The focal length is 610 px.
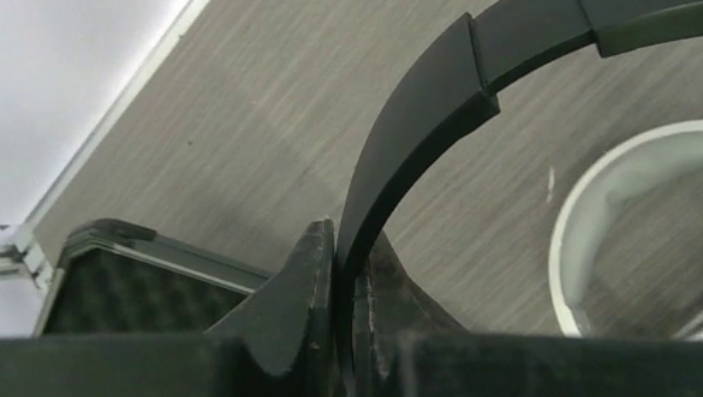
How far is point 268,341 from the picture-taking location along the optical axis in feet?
0.255

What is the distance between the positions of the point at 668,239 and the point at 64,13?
0.491 m

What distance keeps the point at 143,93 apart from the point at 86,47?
6.8 cm

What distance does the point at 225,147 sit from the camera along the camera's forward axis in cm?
54.4

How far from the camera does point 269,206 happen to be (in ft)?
1.714

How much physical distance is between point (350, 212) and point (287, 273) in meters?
0.015

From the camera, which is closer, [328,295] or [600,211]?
[328,295]

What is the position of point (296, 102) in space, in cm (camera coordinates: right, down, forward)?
(-4.6, -8.1, 51.1)

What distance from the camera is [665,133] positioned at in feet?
1.143

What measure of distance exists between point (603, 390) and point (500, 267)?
416 millimetres

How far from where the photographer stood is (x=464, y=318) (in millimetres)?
448

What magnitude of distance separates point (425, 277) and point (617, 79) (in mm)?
194

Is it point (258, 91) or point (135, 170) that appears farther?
point (135, 170)

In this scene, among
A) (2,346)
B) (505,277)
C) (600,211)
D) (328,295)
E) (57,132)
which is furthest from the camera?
(57,132)

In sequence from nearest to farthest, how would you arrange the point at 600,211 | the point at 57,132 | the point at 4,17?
1. the point at 600,211
2. the point at 4,17
3. the point at 57,132

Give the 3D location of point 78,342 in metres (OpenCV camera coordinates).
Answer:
(-0.015, 0.008, 0.034)

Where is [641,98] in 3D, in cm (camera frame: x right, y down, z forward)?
(19.0, -6.6, 39.5)

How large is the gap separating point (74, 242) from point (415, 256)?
9.30 inches

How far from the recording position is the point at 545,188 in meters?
0.422

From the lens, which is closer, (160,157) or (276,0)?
(276,0)

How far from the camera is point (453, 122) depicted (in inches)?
3.45

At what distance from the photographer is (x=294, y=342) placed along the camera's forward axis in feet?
0.249

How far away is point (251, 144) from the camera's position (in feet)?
1.744
